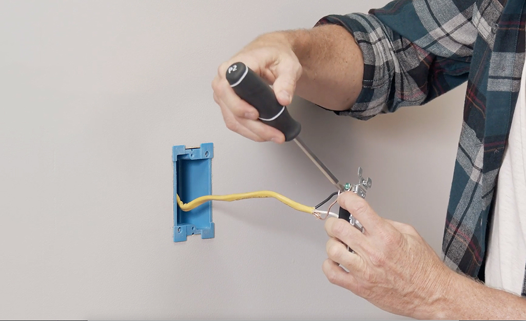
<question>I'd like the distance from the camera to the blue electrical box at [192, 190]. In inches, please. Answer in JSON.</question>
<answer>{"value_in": 27.4}</answer>
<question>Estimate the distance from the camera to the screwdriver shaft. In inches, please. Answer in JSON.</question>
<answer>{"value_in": 24.8}</answer>
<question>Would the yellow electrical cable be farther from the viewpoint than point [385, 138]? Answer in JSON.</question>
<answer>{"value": false}</answer>
